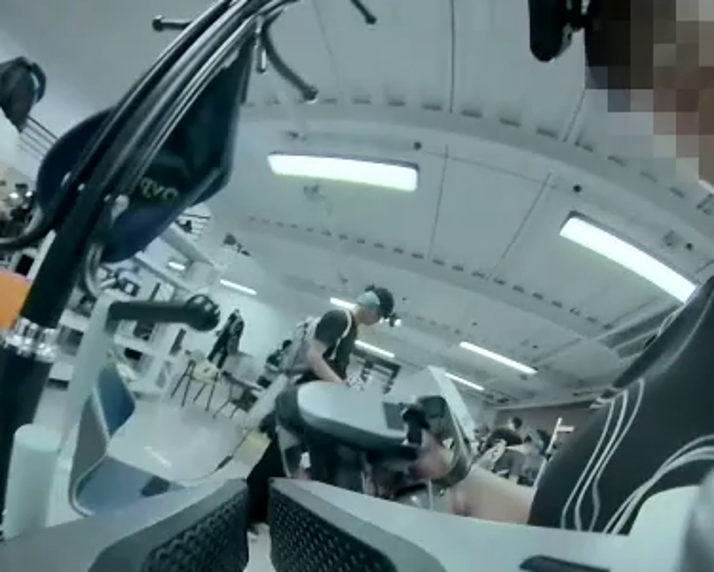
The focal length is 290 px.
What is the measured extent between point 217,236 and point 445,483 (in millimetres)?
3984

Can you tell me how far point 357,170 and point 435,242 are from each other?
4.491 ft

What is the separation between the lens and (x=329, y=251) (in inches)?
146.57

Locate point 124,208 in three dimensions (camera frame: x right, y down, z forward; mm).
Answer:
(-162, -65, 163)

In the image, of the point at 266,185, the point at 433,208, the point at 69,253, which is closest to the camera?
the point at 69,253

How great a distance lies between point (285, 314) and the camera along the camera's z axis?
4.133 m

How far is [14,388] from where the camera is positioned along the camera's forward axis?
3.68 inches

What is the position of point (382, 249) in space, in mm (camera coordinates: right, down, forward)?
(307, -426, 3564)

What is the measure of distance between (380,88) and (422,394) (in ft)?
6.756

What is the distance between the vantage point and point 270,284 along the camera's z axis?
4237 millimetres

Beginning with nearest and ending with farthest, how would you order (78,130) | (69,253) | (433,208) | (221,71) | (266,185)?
(69,253), (78,130), (221,71), (433,208), (266,185)

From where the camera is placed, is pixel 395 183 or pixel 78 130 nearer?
pixel 78 130

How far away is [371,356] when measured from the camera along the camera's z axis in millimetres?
4662

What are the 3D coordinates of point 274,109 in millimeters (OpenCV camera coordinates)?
(-550, -1402, 2074)

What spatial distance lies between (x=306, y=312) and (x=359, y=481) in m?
4.076

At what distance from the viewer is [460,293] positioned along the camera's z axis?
3.540m

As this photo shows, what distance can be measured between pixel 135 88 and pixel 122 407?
0.983 m

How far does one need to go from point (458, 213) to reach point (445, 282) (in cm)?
96.8

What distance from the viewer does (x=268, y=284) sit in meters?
4.230

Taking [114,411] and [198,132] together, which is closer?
[198,132]

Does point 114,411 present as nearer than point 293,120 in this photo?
Yes

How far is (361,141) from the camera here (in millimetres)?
2209

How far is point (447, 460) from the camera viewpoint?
189 millimetres
